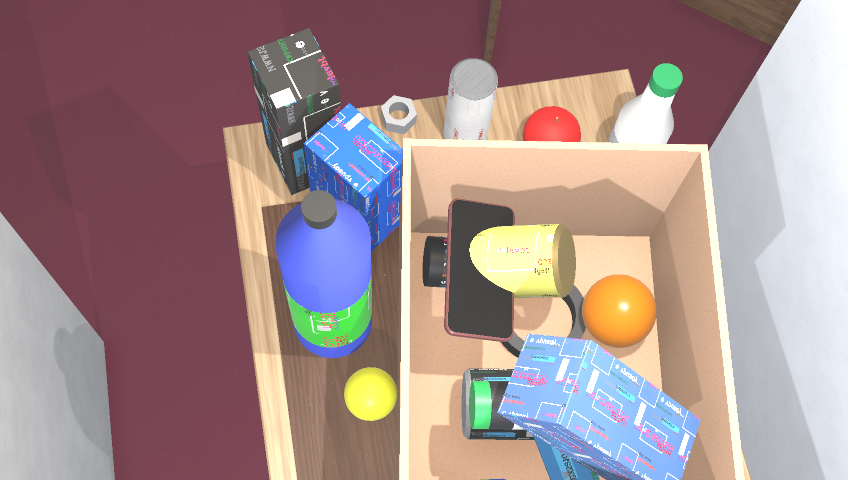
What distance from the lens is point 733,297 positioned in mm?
1657

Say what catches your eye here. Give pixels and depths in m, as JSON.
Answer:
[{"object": "box", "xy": [598, 410], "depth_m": 0.922}, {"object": "ball", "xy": [370, 394], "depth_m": 1.120}]

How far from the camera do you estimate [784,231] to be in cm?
144.4

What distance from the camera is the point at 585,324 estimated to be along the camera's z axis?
1.165m

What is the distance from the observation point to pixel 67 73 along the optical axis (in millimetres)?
2156

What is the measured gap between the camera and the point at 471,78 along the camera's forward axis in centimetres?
118.2

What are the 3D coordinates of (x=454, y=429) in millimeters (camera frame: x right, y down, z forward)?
(33, 205, 1163)

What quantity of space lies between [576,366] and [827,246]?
56.7cm

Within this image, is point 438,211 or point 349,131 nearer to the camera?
point 349,131

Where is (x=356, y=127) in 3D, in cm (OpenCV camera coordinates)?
(-7.0, -11.7, 111.9)

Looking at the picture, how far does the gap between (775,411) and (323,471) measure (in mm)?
750

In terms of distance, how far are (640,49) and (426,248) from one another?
1.206 meters

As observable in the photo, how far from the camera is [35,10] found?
7.249 ft

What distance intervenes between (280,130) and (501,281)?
0.911 ft

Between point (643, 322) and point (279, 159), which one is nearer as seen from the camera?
point (643, 322)

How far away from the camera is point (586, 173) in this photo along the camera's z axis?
3.623 feet

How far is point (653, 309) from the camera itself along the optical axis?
114.5 cm

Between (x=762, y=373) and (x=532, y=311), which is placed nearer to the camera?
(x=532, y=311)
